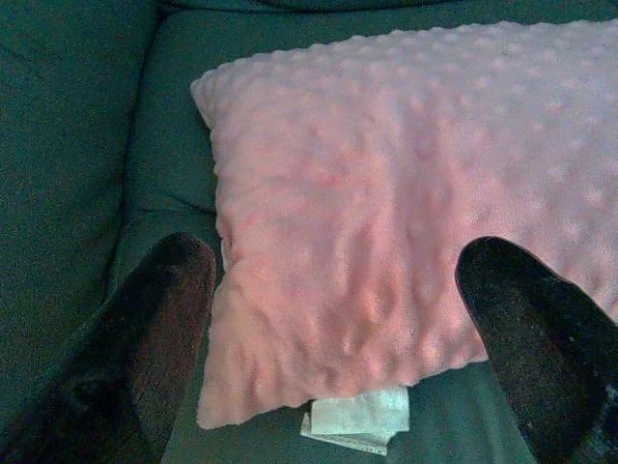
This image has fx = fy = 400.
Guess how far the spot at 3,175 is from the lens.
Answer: Approximately 195 millimeters.
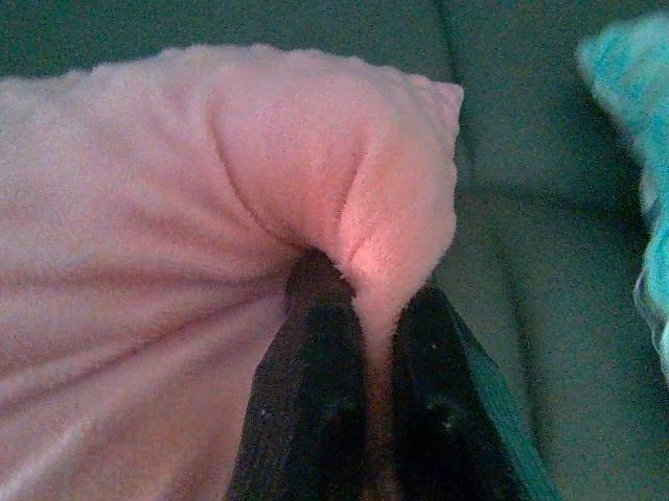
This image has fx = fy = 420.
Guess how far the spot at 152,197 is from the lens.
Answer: Approximately 91 millimeters.
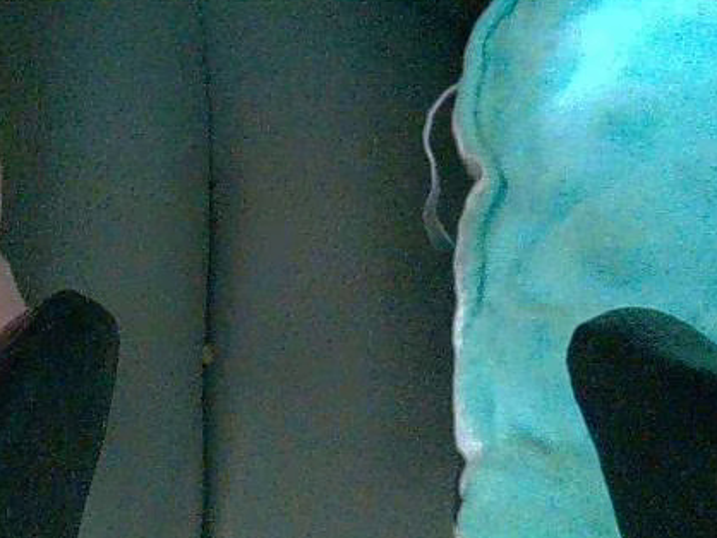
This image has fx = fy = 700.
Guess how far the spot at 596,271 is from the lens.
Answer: Approximately 144 millimeters.
